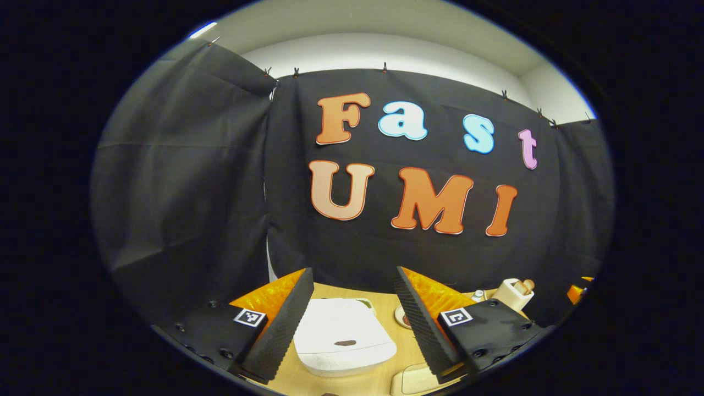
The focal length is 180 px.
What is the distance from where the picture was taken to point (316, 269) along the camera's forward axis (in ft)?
3.198

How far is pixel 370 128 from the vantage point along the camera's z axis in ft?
2.532

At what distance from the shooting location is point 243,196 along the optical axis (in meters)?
0.775

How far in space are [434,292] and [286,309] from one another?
98 mm

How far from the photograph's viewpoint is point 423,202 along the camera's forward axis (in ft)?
2.447

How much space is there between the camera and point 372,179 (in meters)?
0.790

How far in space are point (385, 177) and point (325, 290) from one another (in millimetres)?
680

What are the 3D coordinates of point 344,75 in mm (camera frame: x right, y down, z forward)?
(-48, -806, 765)

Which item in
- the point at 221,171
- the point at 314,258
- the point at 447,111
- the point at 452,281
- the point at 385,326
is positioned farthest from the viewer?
the point at 314,258

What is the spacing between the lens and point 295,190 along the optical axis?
0.925 metres

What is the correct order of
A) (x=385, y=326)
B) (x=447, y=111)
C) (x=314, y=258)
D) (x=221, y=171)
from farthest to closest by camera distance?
1. (x=314, y=258)
2. (x=447, y=111)
3. (x=221, y=171)
4. (x=385, y=326)

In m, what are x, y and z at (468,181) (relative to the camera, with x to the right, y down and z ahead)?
(0.539, -0.096, 0.687)

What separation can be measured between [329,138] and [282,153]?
0.284 meters

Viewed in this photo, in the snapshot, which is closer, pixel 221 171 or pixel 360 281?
pixel 221 171

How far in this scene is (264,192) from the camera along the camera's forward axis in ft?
3.016

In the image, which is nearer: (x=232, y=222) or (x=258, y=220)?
(x=232, y=222)

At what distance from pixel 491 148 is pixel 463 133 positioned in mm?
178

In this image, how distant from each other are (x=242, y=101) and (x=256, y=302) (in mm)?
993

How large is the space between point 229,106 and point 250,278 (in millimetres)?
1047

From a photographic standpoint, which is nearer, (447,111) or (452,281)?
(447,111)

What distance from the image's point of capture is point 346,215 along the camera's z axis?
84.7 cm

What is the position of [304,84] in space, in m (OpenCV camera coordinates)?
(-0.286, -0.783, 0.806)

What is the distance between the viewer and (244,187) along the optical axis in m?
0.771
